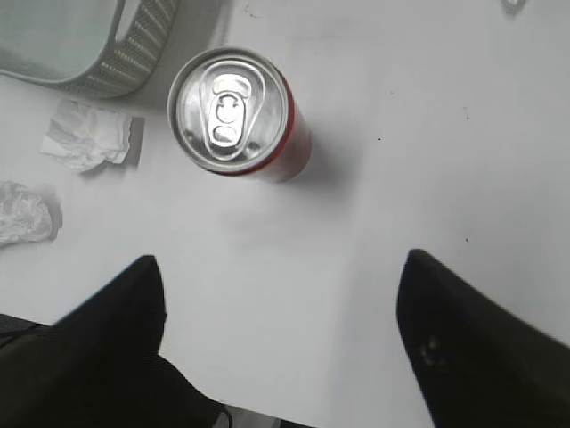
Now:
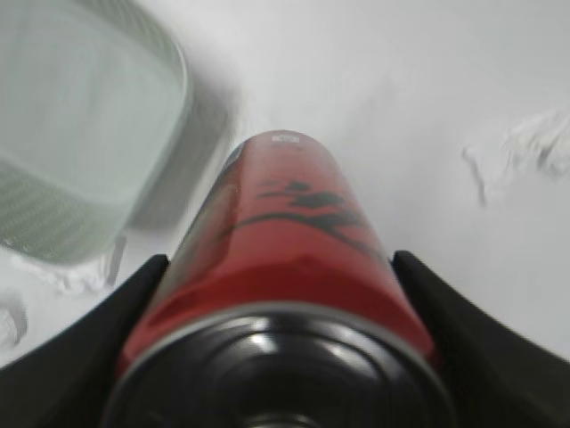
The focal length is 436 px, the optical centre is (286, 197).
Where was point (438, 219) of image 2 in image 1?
[461, 55]
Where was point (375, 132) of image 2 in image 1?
out of view
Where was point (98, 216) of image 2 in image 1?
[120, 111]
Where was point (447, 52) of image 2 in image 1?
out of view
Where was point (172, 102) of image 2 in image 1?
out of view
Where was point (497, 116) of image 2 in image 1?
out of view
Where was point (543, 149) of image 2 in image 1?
out of view
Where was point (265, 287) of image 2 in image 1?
moved
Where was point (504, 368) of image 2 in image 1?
on the gripper
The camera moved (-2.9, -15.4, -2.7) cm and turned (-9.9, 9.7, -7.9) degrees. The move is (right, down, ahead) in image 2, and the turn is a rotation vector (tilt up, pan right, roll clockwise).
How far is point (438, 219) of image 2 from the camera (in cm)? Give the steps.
Match in image 1: (461, 55)
Lens distortion: small
With the camera's turn undone = (461, 55) rotated by (9.9, -9.7, 7.9) degrees = (412, -1)
Disparity in y = -1 - 219 = -220 px
Pixels from centre = -1 - 197 = -198 px
Depth = (focal length * move down - pixels from centre * move ahead) / disparity = (436 * (-15.4) - (-198) * (-2.7)) / (-220) = (-6714.4 - 534.6) / (-220) = -7249 / (-220) = 33.0 cm
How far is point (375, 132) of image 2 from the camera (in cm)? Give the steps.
Match in image 1: out of view, so can't triangulate
Estimated depth ~ 31.8 cm
